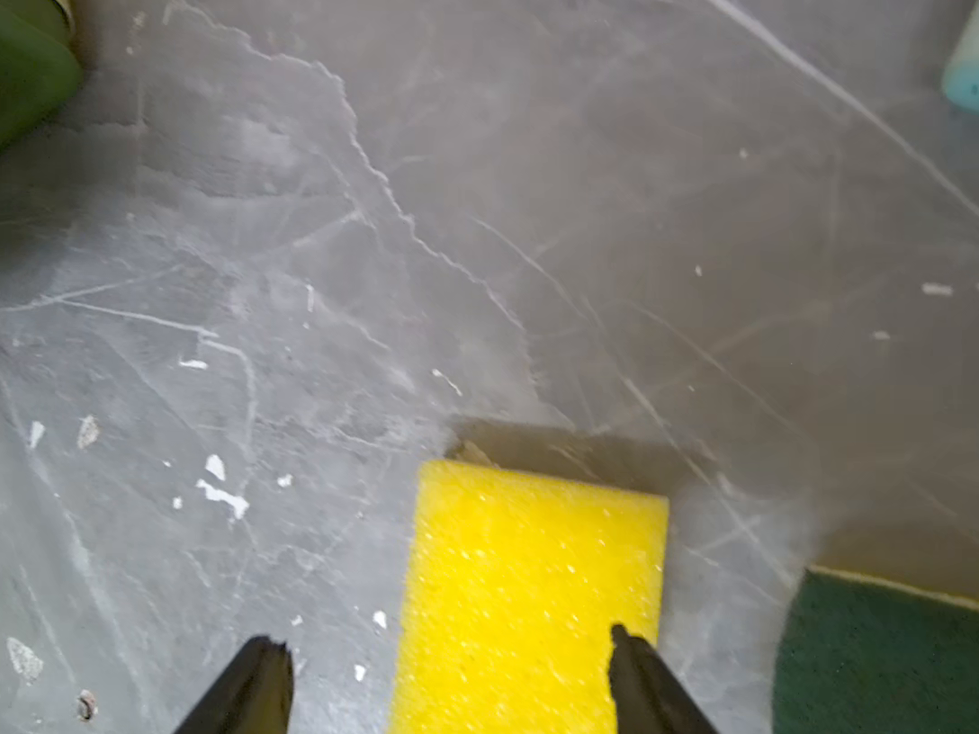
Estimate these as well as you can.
Please estimate the fingertips' distance from the yellow sponge at [537, 554].
(A) 7.7cm
(B) 12.7cm
Answer: A
